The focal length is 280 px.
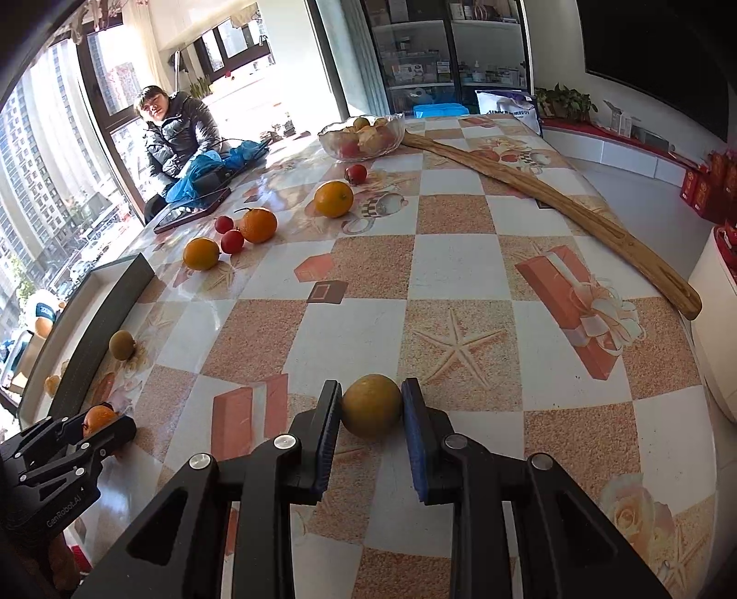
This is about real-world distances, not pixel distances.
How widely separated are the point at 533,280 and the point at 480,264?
0.119 ft

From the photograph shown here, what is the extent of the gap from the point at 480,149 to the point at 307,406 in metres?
0.358

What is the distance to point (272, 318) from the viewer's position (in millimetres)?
179

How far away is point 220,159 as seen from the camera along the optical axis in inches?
17.67

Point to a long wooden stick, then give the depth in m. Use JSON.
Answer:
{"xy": [553, 198], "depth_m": 0.188}

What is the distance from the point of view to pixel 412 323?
154 mm

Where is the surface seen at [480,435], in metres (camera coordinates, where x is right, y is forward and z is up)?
(0.046, 0.108, -0.052)

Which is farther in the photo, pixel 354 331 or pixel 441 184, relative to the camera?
pixel 441 184

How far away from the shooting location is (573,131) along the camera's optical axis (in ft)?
3.796

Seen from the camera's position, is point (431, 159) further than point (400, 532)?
Yes

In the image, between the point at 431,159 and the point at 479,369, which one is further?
the point at 431,159

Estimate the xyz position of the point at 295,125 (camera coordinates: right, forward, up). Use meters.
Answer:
(-0.359, 1.080, 0.889)

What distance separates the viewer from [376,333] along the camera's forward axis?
0.506ft

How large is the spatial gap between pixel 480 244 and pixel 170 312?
265 millimetres

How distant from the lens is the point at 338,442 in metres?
0.119

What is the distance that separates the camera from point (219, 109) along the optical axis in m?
1.283

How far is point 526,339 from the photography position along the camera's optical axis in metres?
0.131

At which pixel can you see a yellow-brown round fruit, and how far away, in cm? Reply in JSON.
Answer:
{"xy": [371, 406], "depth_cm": 10.3}

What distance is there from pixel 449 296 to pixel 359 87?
150.2 cm
